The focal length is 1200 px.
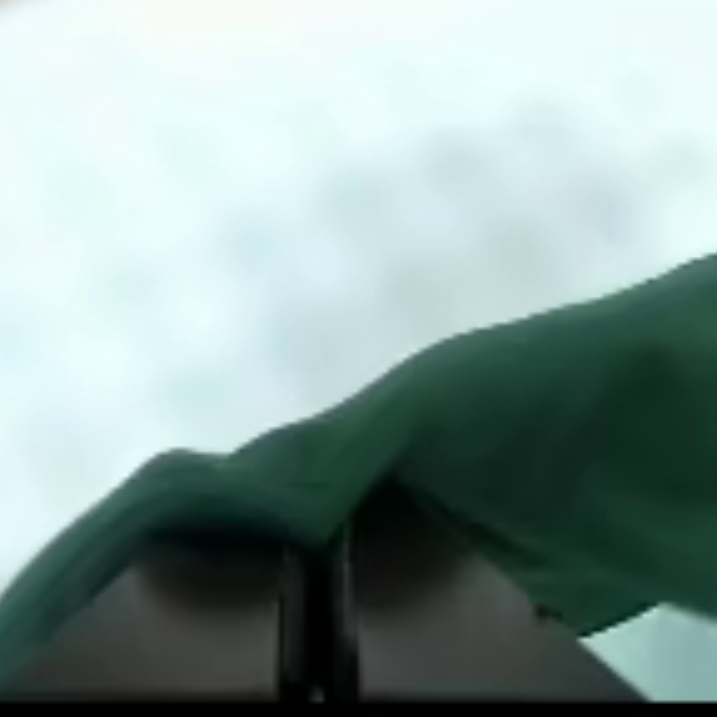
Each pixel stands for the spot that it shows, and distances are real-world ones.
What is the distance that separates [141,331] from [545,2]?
36.7 centimetres

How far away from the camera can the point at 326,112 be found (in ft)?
2.46

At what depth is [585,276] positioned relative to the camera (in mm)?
744

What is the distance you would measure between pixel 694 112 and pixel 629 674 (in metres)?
0.38

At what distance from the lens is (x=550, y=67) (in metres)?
0.80

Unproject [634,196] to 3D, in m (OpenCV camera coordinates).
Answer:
(0.178, -0.105, 0.772)

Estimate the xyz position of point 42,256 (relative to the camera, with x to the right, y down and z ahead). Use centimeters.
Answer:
(-18.1, -5.9, 68.0)

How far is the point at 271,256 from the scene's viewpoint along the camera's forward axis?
0.71m

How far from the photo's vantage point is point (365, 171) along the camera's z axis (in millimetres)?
741

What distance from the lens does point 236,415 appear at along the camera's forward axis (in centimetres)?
66.8

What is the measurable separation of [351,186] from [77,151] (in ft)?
0.55

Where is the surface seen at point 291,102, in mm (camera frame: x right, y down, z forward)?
(-42, -162, 749)

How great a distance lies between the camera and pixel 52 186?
0.70 m

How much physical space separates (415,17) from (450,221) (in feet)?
0.50

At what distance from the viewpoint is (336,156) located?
0.74 metres

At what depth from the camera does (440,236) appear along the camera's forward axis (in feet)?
2.41

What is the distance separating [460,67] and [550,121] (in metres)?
0.07

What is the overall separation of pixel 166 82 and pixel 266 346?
7.30 inches

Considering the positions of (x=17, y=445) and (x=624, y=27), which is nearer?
(x=17, y=445)

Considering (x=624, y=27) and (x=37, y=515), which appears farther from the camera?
(x=624, y=27)

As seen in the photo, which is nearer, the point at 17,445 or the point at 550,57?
the point at 17,445
